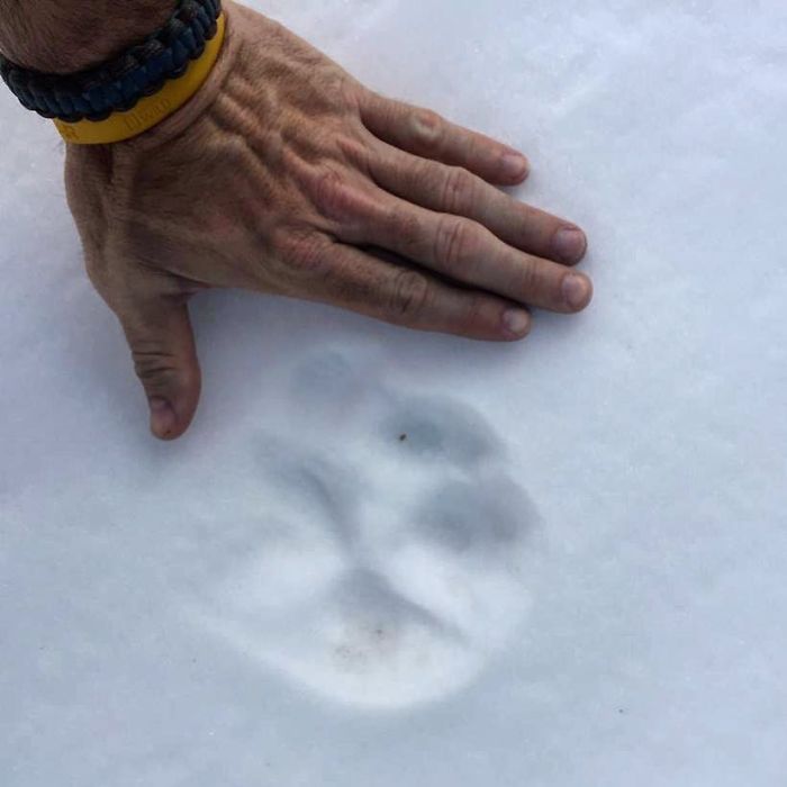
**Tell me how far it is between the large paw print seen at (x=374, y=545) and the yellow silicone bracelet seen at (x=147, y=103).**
Approximately 19.2 cm.

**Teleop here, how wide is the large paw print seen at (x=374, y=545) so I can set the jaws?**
Approximately 12.3 cm.

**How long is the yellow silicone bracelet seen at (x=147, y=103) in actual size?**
Approximately 7.2 cm.

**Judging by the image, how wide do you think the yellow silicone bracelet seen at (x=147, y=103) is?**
Approximately 1.1 cm.

